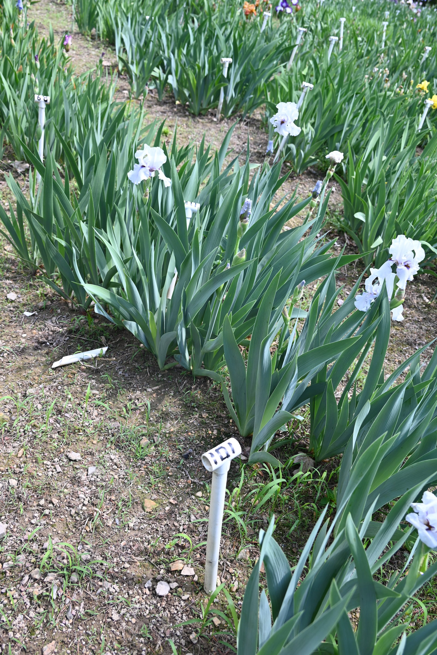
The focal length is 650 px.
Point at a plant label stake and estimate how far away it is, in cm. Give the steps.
Pixel: (217, 504)
Endpoints: (208, 593), (224, 442)
Size in the image = sqrt((224 - 208)^2 + (593 - 442)^2) = 152 px
Physical size ≈ 28.0 cm
Depth = focal length * physical size / size in the image = 650 * 28.0 / 152 = 119.7 cm
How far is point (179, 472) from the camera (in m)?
1.624
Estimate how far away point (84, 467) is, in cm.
160.2
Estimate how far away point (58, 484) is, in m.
1.554
